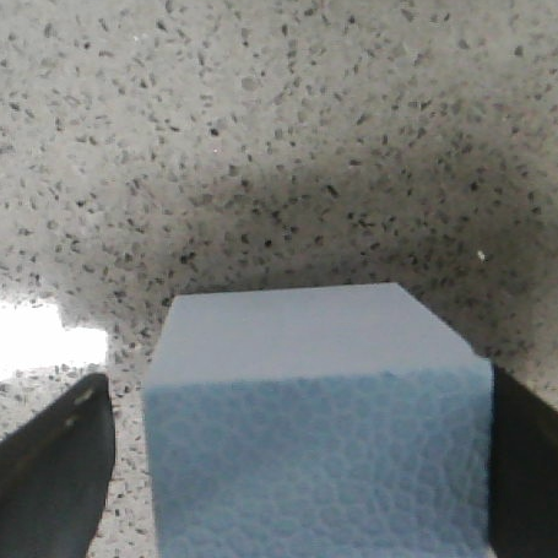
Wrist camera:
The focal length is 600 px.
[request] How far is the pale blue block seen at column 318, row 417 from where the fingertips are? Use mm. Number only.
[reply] 16
